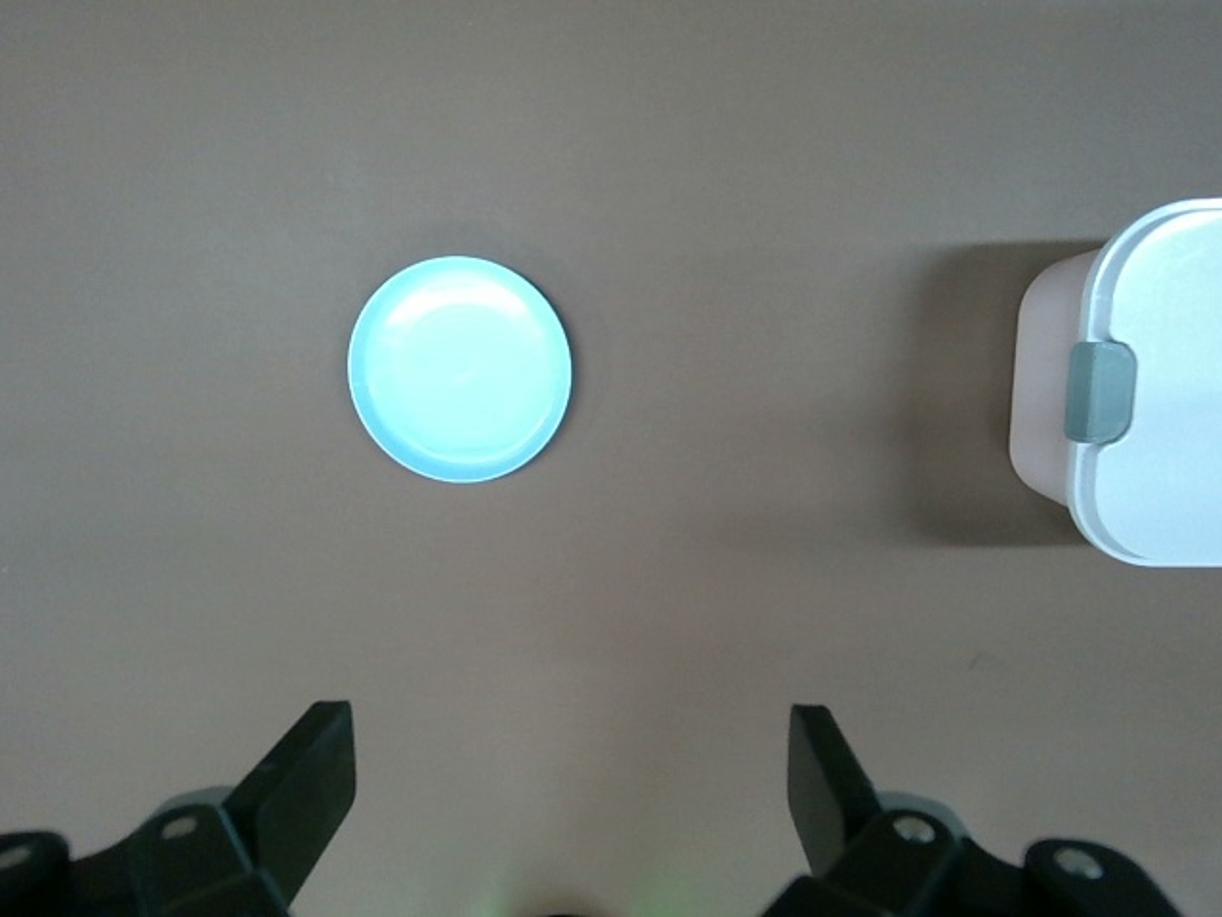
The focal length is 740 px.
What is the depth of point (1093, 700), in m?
0.67
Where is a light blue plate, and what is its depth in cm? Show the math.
Pixel: (461, 363)
Edge pixels: (360, 319), (560, 419)
Size in pixels = √((560 - 360)² + (419 - 319)²) = 224 px
True size ≈ 18.2 cm
Depth = focal length · true size / size in pixels = 740 · 18.2 / 224 = 60.1 cm
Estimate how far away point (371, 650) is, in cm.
67.2
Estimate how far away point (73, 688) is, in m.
0.68
